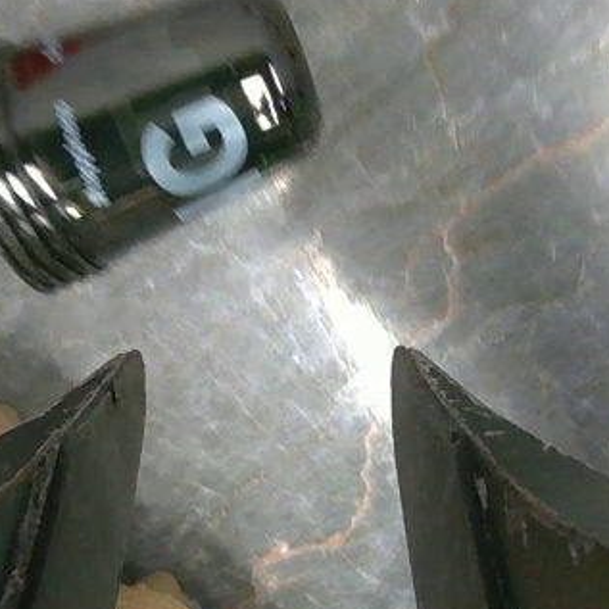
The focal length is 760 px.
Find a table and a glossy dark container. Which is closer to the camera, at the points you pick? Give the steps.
Table: pixel (571, 97), depth ≈ 28.6 cm
Glossy dark container: pixel (139, 141), depth ≈ 23.3 cm
Depths: 23.3 < 28.6
Closer to the camera: glossy dark container
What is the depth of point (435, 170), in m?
0.30
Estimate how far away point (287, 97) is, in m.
0.25
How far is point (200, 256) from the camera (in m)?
0.32
